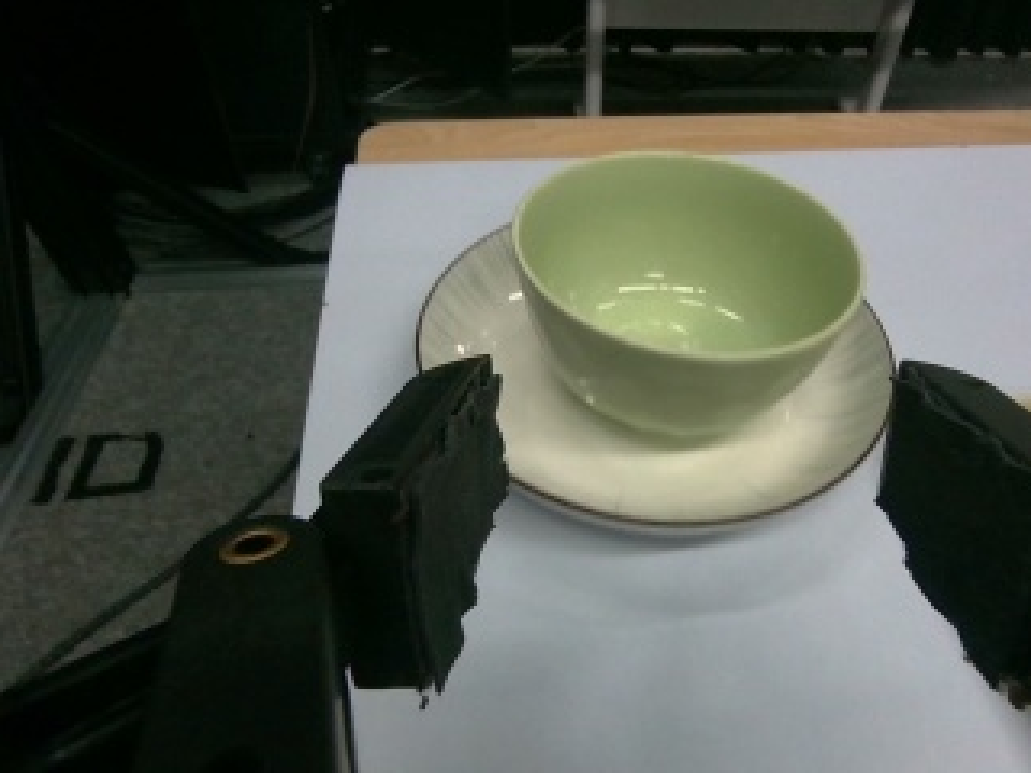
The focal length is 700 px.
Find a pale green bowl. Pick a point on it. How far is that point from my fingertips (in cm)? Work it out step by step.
Where the fingertips would meet: pixel (692, 427), depth ≈ 11.2 cm
Pale green bowl: pixel (691, 272), depth ≈ 30.0 cm
Ahead = object depth − fingertip depth = 30.0 − 11.2 = 18.8 cm
Right of the fingertips ≈ 1.8 cm
Down from the fingertips ≈ -5.5 cm
Total distance = √(ahead² + right² + down²) = √(18.8² + 1.8² + (-5.5)²) = 19.7 cm
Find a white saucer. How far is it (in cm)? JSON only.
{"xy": [639, 481], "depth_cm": 24.4}
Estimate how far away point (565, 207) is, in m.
0.266
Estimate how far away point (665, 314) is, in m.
0.302
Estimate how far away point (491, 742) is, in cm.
18.9
